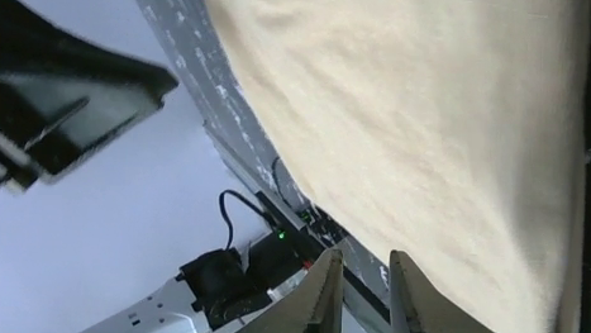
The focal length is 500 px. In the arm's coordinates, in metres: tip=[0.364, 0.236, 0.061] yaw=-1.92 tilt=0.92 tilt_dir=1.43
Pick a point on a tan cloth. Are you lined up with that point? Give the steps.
Tan cloth: pixel (400, 20)
Spot straight below the gripper: (462, 184)
Offset right in the image ≈ -0.034 m
Offset up in the image ≈ 0.045 m
Image right, in the arm's axes = (cos(yaw), sin(yaw)) = (cos(-1.92), sin(-1.92)) = (-0.342, -0.940)
Image up, in the arm's axes = (-sin(yaw), cos(yaw)) = (0.940, -0.342)
Move = offset right · image right + offset up · image up = -0.034 · (-0.342, -0.940) + 0.045 · (0.940, -0.342) = (0.054, 0.017) m
Goal = tip + move = (0.364, 0.236) + (0.054, 0.017) = (0.418, 0.253) m
Distance to move = √(0.054² + 0.017²) = 0.057 m
Lined up (within 0.02 m)? 0.057 ≥ 0.02, so no
